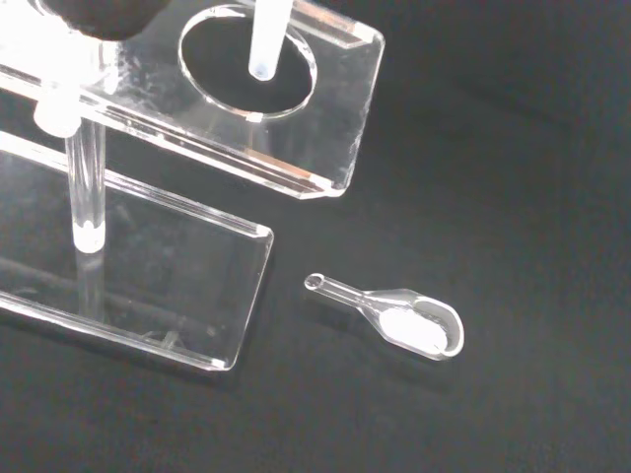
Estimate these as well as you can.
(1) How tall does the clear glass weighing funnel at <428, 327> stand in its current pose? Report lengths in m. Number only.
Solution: 0.016
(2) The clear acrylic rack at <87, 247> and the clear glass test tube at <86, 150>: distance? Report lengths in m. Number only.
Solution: 0.107
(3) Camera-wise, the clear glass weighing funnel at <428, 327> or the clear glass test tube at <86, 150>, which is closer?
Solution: clear glass test tube
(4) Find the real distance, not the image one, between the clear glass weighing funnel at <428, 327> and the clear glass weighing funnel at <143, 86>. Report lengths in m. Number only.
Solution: 0.253
